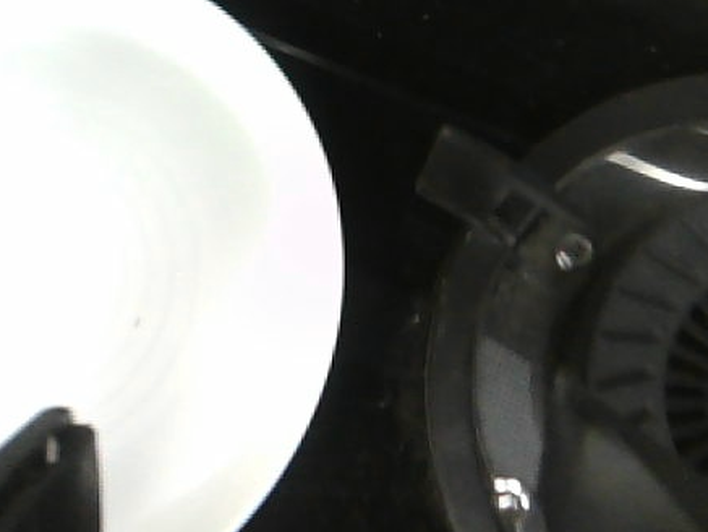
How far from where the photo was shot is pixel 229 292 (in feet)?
0.730

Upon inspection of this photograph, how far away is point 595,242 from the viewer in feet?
0.725

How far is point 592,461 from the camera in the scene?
11.3 cm

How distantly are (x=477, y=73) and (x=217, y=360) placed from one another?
116 millimetres

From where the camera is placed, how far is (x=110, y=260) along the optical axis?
22.6 centimetres

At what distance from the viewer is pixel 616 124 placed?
228 millimetres

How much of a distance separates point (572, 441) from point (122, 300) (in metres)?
0.145

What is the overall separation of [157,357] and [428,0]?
0.445 feet

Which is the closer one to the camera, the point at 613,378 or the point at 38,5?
the point at 613,378

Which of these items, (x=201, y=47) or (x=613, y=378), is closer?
(x=613, y=378)

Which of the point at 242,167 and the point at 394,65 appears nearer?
the point at 242,167

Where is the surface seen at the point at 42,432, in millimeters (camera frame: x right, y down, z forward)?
(-36, 19, 92)

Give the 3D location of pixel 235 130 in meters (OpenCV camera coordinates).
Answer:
(-0.033, -0.038, 0.222)

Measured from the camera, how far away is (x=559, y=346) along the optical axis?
219 millimetres

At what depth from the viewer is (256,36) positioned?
24.3 centimetres

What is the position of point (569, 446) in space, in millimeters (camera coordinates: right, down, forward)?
(31, 26, 119)

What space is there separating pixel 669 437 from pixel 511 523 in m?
0.046

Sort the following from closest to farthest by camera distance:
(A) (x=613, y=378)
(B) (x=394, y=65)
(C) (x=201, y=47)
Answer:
(A) (x=613, y=378) → (C) (x=201, y=47) → (B) (x=394, y=65)

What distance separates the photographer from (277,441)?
0.203 m

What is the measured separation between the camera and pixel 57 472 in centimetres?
8.9

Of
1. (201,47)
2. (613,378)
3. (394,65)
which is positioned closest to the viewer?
(613,378)

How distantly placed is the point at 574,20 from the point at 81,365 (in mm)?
180

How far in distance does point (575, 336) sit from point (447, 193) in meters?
0.049
